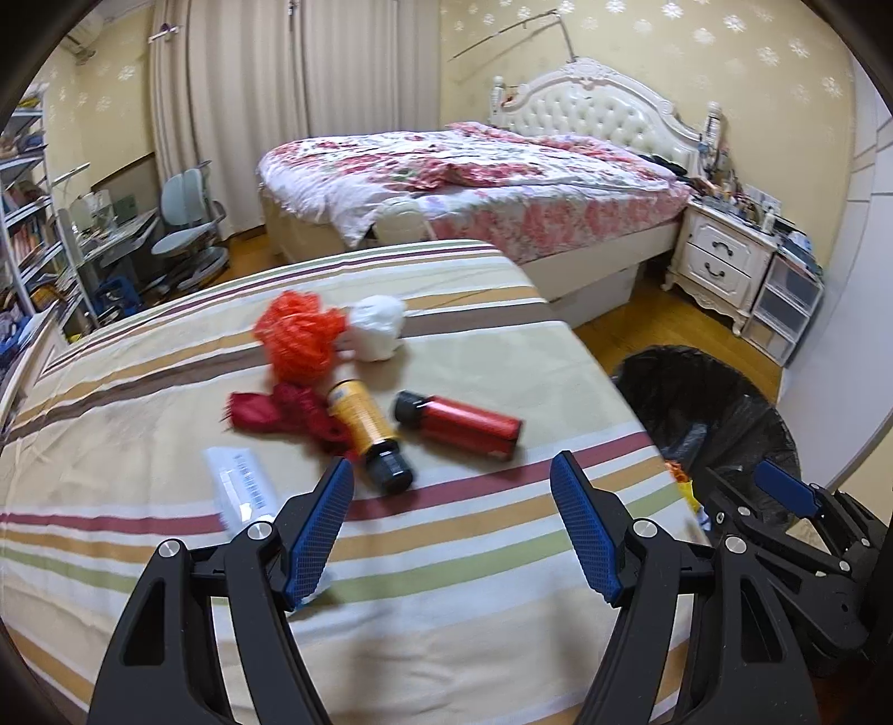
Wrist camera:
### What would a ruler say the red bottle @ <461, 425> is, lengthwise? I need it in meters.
0.07 meters

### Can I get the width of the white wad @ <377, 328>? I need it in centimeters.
4 centimeters

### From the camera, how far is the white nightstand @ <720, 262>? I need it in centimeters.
123 centimeters

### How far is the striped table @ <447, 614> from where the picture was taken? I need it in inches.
5 inches

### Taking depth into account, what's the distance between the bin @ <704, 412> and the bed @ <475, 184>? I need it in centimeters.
64 centimeters

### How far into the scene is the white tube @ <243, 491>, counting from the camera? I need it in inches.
5 inches

